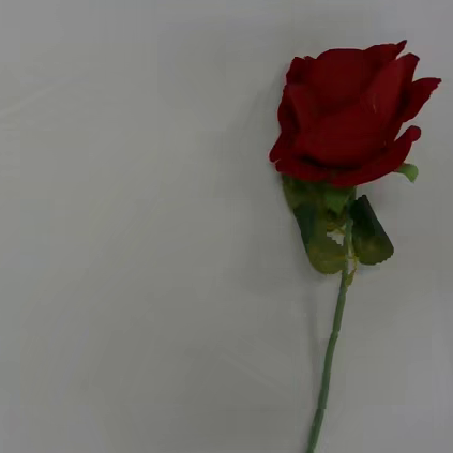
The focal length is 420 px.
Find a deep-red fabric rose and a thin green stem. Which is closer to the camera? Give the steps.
Deep-red fabric rose: pixel (334, 116), depth ~ 21.4 cm
Thin green stem: pixel (321, 399), depth ~ 31.5 cm
Comparison: 21.4 < 31.5
Closer: deep-red fabric rose
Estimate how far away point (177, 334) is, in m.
0.281
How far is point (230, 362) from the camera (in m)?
0.294
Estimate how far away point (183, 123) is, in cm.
25.5
